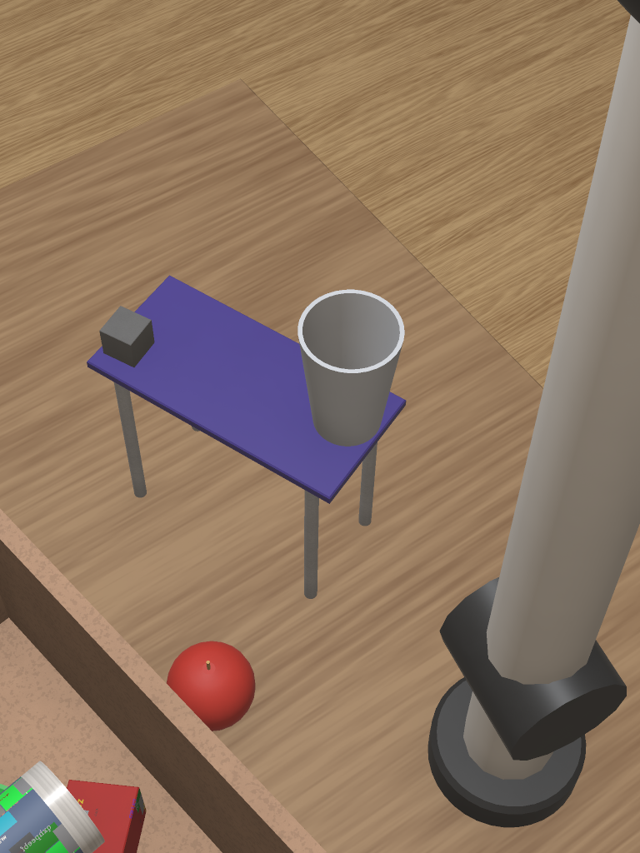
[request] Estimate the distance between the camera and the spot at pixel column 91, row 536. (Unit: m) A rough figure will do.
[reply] about 1.12 m
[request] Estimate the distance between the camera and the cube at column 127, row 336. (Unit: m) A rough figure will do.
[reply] about 0.98 m
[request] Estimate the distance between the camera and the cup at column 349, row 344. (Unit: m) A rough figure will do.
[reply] about 0.95 m
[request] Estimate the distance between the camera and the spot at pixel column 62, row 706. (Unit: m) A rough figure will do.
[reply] about 1.03 m
